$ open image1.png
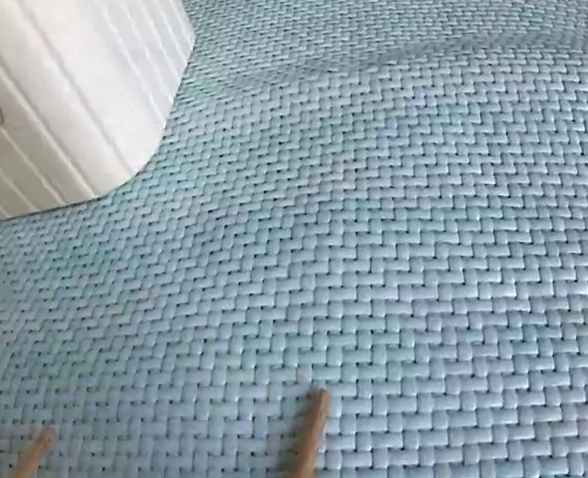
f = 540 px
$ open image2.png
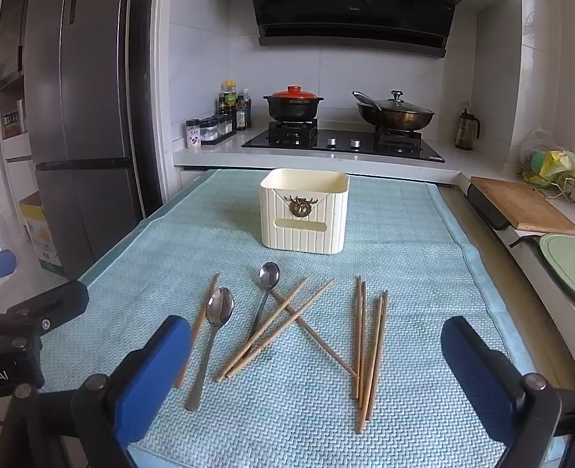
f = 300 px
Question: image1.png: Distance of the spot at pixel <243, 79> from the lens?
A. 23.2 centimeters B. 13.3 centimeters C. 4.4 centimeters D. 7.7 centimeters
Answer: A

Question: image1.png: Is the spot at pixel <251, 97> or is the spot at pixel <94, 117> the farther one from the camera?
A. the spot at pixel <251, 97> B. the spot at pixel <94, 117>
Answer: A

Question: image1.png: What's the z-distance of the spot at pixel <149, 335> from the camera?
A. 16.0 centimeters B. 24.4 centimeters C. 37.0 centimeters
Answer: A

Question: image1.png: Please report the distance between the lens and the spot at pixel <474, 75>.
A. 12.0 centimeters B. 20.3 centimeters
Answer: B

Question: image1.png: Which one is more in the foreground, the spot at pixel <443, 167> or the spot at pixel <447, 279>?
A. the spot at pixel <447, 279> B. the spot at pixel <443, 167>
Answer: A

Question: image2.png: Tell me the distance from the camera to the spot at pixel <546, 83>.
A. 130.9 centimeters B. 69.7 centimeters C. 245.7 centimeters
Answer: B

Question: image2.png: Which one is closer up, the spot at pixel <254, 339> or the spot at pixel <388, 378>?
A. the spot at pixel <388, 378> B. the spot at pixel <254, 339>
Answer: A

